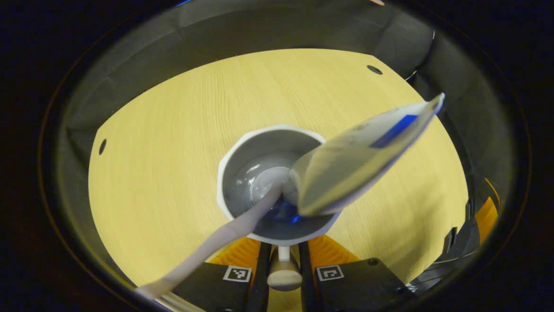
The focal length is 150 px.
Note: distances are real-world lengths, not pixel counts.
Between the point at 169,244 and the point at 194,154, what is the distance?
0.168 m

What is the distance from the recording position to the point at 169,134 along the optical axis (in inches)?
8.59

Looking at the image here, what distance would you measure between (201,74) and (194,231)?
371 mm

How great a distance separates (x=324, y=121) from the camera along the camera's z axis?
0.229m

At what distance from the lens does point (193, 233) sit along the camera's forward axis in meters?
0.159

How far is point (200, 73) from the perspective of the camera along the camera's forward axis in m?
0.287

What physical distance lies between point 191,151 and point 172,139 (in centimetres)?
5.7

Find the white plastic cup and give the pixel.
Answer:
[228,179]

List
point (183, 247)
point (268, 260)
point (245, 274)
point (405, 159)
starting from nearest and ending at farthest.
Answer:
point (245, 274) → point (268, 260) → point (183, 247) → point (405, 159)

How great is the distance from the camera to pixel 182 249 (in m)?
0.148

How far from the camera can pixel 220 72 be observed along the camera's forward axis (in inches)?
11.12

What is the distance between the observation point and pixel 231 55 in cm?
31.1

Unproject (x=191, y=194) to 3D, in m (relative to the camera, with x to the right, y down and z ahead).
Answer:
(-0.120, 0.059, 0.180)

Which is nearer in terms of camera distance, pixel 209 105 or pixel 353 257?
pixel 353 257

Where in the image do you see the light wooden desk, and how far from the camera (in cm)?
(166,132), 22.0 cm

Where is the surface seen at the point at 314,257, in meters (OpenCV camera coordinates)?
(0.025, 0.077, 0.078)

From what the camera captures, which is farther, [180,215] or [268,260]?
[180,215]

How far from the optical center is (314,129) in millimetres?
222

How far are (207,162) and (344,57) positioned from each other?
472 millimetres
